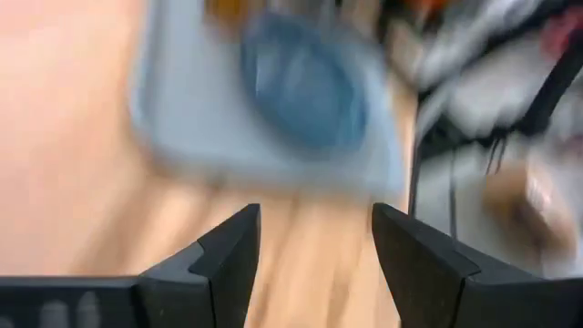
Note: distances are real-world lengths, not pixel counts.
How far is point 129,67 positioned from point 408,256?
14.54 inches

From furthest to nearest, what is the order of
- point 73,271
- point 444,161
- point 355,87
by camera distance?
1. point 444,161
2. point 355,87
3. point 73,271

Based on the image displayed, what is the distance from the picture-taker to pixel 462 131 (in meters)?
0.845

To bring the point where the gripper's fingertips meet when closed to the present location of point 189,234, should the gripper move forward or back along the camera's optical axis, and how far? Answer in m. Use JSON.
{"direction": "forward", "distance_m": 0.204}

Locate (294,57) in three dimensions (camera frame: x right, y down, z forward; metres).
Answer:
(0.002, -0.189, 0.513)

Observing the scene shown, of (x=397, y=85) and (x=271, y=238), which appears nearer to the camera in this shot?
(x=271, y=238)

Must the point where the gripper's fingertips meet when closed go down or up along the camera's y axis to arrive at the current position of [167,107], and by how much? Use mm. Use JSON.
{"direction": "up", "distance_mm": 88}

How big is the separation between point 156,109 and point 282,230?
21.0 centimetres

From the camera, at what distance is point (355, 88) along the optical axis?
0.584 meters

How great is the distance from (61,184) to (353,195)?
377mm

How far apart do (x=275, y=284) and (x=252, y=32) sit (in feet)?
1.252

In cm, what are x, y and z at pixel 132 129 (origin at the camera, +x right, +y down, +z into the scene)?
(-17.4, -3.9, 31.7)

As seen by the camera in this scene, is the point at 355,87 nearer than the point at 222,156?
No

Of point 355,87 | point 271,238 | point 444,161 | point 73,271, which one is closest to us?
point 73,271

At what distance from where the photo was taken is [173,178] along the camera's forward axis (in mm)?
325

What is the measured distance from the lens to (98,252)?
26.3cm

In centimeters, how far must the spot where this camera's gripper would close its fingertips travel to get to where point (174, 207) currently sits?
24.9

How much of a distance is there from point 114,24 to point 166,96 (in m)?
0.106

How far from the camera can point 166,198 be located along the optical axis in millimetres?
313

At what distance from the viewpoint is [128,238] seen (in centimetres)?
28.1

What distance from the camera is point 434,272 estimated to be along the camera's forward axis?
6.9 centimetres

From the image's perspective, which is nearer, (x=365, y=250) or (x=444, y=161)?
(x=365, y=250)

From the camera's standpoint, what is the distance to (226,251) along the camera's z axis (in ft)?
0.222

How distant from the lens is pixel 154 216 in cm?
30.0

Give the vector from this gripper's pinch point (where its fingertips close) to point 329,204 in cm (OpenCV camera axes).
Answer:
(4.3, 3.8, 33.2)

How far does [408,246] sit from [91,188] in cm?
29.9

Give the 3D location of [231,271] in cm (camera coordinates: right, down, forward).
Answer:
(-1.5, 2.5, 6.9)
